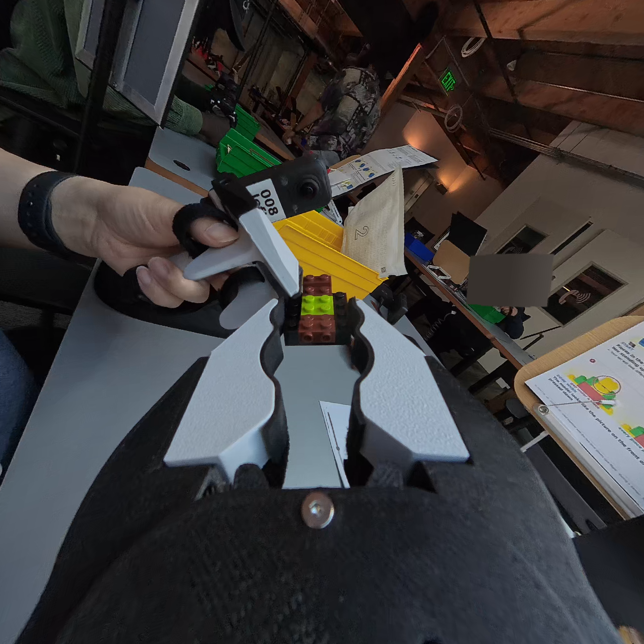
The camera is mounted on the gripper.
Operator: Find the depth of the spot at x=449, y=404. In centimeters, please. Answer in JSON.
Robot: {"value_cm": 7.6}
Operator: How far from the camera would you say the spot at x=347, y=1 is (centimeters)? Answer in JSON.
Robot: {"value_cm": 369.4}
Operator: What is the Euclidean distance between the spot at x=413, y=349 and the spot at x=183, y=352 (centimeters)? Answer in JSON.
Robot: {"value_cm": 25.6}
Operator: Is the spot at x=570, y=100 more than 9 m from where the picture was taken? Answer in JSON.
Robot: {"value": false}
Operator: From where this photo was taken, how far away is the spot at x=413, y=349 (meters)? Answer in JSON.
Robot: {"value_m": 0.096}
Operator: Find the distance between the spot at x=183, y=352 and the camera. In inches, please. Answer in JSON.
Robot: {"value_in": 11.0}
